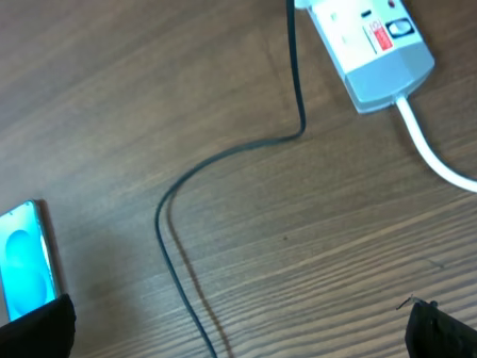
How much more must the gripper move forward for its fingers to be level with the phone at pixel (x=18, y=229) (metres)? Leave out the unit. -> 0.250
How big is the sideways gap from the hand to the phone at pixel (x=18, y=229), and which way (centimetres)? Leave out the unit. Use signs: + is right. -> -24.6
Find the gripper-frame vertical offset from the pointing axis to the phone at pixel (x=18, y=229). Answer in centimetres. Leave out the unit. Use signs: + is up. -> -12.3
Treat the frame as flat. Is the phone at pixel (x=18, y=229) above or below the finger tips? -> above
